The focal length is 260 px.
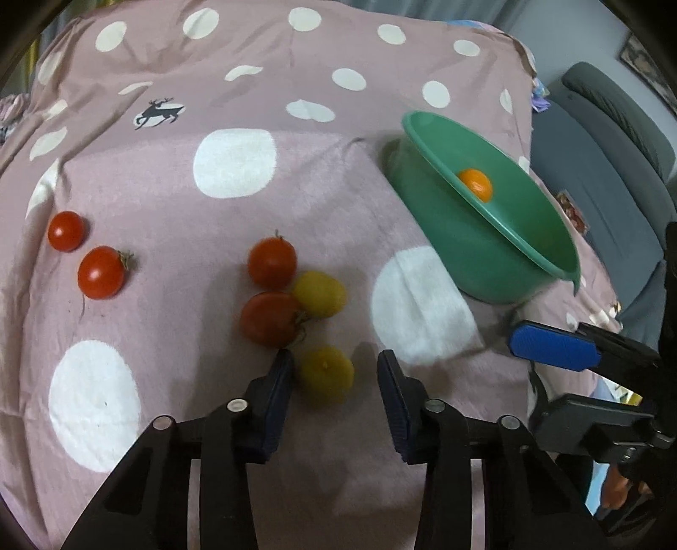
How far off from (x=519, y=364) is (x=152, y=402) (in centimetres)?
19.6

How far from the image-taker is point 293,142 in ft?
0.631

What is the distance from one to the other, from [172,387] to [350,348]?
9.4 cm

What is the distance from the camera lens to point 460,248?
15.2 cm

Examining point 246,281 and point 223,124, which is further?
point 223,124

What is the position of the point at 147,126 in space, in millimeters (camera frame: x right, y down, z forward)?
(-207, -178, 186)

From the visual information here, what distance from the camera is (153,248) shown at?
0.134m

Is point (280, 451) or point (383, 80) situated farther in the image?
point (383, 80)

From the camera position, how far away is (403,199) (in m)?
0.178

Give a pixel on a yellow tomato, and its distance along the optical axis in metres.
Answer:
(326, 372), 0.106 metres

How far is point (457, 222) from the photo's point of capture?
0.467 ft

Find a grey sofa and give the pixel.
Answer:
[609, 140]

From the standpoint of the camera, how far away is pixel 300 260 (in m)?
0.157

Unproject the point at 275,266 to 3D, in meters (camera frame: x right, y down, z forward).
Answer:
(-0.031, -0.012, 0.131)

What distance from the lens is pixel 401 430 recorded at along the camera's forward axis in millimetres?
73

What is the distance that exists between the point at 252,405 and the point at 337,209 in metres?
0.138

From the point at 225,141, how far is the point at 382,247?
0.479 ft

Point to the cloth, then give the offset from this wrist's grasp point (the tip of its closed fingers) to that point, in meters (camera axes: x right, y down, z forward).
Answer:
(232, 160), offset (-0.080, -0.134, 0.043)

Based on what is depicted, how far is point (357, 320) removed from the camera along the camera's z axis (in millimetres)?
144

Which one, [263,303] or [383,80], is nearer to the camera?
[263,303]
